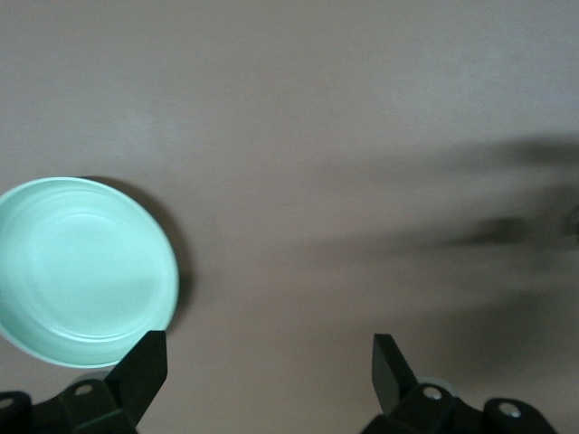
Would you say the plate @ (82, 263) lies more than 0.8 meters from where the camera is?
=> Nope
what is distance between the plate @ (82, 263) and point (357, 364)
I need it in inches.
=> 12.4 inches
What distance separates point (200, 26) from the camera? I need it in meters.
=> 0.322 meters
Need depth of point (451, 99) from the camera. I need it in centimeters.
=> 33.9 centimeters
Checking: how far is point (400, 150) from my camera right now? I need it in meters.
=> 0.348 meters
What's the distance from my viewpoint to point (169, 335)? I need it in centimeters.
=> 38.2 centimeters
